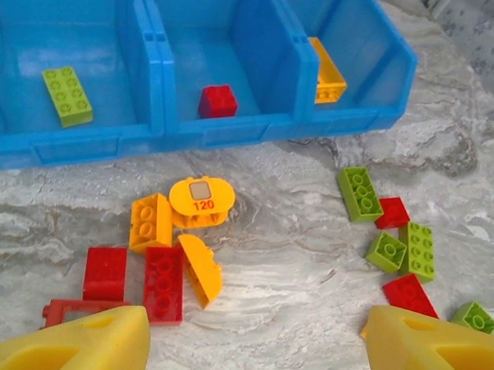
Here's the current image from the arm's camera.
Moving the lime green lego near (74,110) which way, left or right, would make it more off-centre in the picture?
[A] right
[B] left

B

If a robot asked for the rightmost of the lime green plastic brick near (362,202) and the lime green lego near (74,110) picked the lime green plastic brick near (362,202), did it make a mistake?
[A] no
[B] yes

A

